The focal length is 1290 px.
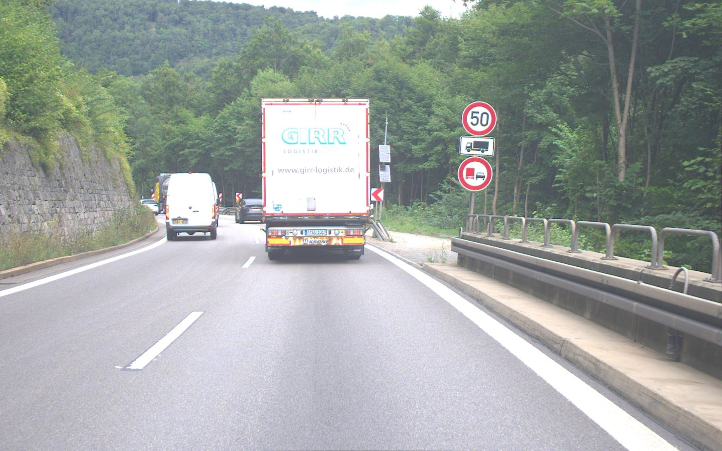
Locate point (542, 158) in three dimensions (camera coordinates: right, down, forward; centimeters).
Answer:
(980, -333, 6862)

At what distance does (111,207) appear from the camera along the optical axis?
4789 centimetres

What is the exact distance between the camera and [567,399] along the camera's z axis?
993cm

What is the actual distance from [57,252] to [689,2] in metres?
16.7

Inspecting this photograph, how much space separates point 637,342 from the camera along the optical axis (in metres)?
12.5

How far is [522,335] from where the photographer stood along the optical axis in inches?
565

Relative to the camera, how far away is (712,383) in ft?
32.2

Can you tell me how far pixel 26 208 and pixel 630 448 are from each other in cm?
2643

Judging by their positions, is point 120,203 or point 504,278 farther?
point 120,203

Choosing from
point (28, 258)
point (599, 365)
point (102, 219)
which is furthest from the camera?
point (102, 219)

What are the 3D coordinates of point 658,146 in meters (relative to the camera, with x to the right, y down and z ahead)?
(9.02, -2.24, 38.80)

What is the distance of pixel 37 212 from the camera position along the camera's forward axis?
33587mm

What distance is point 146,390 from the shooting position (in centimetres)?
1045

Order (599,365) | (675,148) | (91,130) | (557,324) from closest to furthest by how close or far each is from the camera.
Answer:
(599,365) → (557,324) → (675,148) → (91,130)

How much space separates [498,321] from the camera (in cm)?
1601

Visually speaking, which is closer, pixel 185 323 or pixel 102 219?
pixel 185 323

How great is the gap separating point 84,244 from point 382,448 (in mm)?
26773

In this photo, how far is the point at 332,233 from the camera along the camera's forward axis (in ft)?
99.0

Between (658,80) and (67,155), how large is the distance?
17453 millimetres

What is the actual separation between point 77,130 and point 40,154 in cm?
865

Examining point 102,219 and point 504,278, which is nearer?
point 504,278

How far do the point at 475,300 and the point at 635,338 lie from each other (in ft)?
21.1

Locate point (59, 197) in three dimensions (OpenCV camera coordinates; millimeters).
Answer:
(-8595, -673, 36990)
